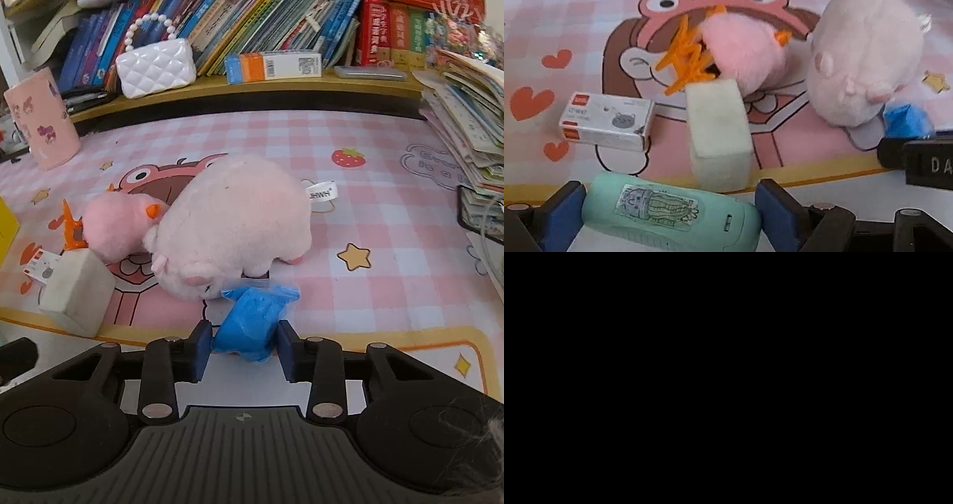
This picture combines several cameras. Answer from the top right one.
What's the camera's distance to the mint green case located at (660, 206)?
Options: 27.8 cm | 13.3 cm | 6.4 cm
13.3 cm
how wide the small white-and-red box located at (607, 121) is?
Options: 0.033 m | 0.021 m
0.033 m
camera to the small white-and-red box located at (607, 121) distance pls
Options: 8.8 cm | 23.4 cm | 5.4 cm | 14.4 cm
23.4 cm
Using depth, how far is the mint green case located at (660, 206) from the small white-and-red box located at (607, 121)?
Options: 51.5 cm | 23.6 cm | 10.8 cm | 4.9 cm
10.8 cm
